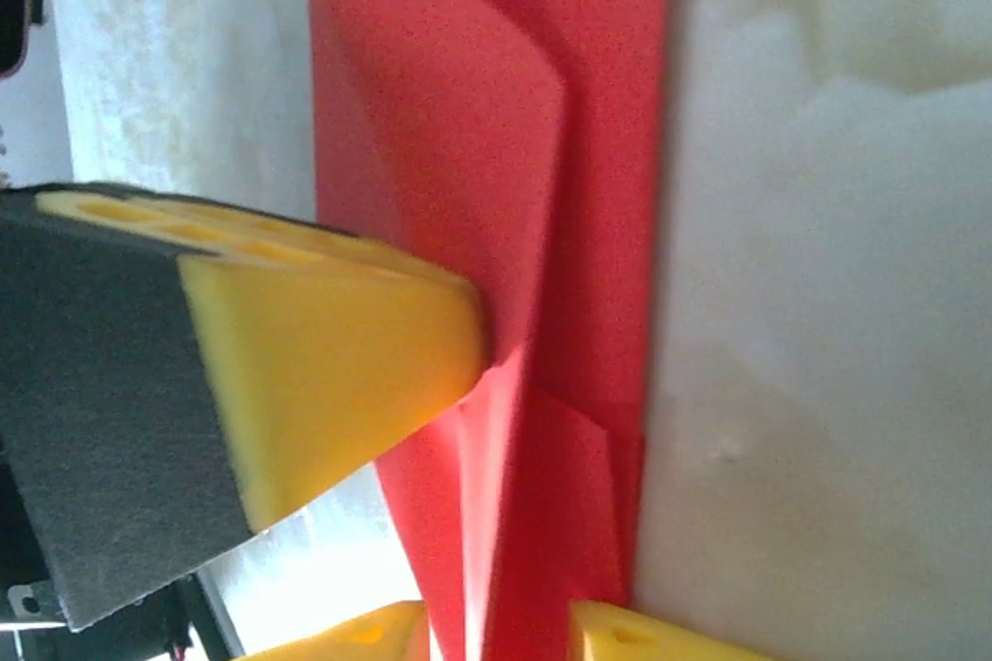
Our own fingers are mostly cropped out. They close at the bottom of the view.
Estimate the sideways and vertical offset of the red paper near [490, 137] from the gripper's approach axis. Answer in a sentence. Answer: Aligning the claw with the red paper near [490, 137] in the gripper's frame takes 1 mm left and 64 mm up.
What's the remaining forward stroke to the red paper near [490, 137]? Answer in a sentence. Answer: In the gripper's forward direction, the gap from the tips to the red paper near [490, 137] measures 33 mm.
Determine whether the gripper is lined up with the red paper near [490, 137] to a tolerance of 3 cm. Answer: no
